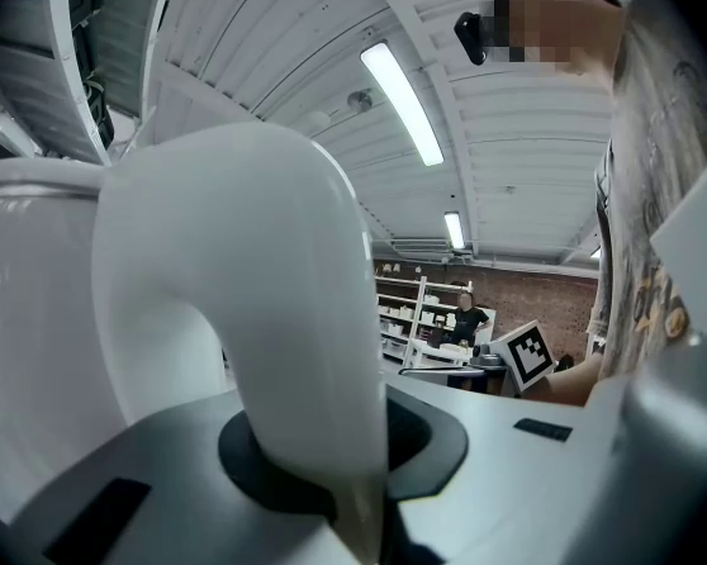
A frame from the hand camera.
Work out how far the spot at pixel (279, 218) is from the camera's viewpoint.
4.4 cm.
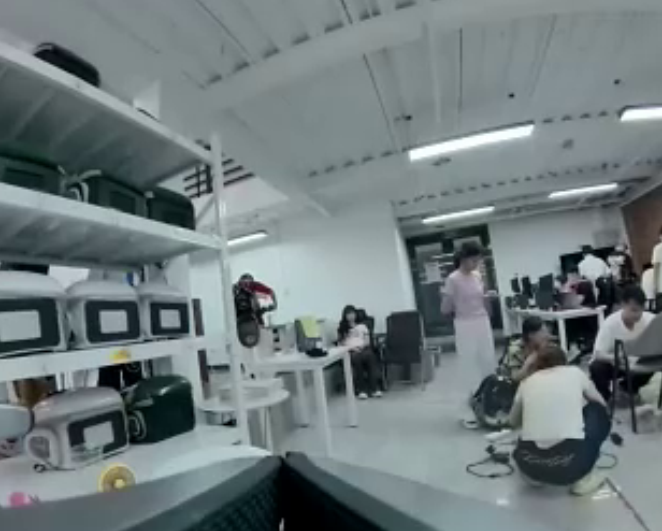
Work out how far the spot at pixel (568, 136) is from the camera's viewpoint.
369.4 cm.
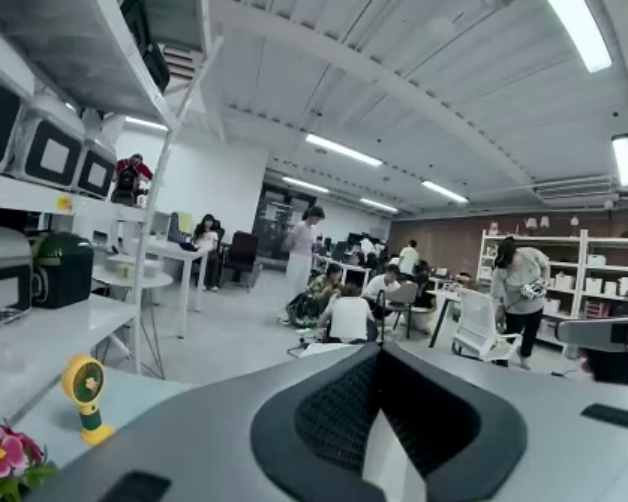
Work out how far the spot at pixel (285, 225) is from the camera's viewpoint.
530.6 cm.
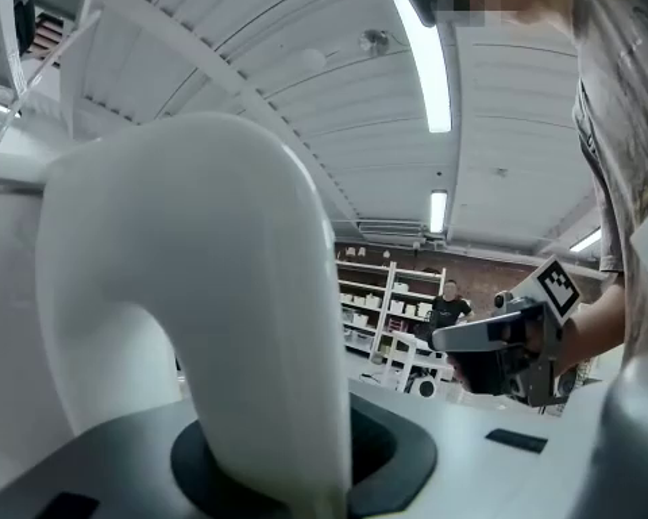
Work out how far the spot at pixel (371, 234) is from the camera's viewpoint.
458.1 cm.
